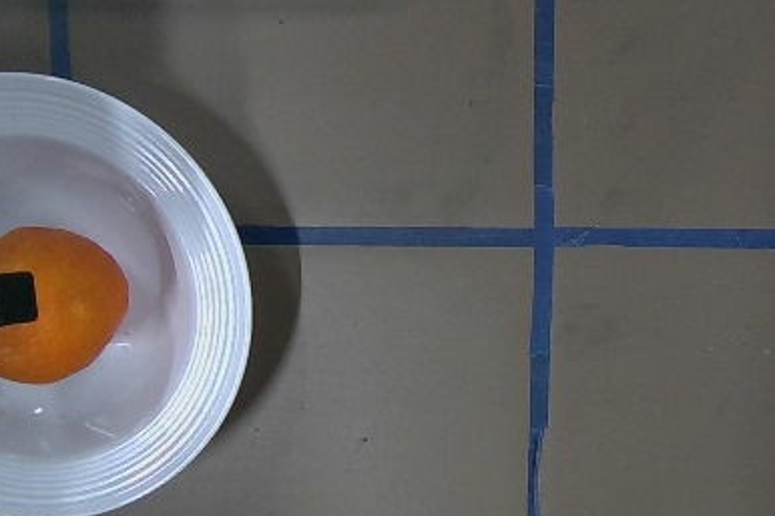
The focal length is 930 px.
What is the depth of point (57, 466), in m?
0.474
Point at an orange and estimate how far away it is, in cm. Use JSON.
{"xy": [83, 290], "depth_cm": 43.2}
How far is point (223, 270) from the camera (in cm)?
45.1
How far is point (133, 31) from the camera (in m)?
0.467
